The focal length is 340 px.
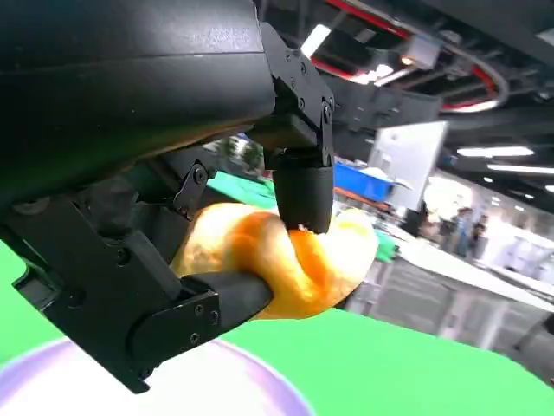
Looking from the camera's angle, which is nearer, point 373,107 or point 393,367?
point 393,367

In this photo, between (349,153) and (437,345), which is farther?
(349,153)

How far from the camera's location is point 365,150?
2361 mm

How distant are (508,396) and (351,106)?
7.173 feet

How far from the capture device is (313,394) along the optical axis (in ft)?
0.966

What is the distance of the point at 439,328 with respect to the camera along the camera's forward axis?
118.9 cm

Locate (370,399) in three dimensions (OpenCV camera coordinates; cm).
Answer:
(8.4, 18.0, 32.0)

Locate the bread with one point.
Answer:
(286, 264)

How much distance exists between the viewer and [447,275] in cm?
109.2

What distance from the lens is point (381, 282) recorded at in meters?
1.016

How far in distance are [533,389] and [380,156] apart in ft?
4.213

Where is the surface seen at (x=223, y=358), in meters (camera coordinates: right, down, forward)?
(-0.047, 0.122, 0.278)

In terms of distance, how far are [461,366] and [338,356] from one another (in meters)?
0.215

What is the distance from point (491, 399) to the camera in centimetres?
40.1

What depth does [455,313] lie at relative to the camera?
1.169 metres

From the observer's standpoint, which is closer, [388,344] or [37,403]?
[37,403]

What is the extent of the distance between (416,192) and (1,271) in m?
1.248

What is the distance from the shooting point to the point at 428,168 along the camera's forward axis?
49.63 inches
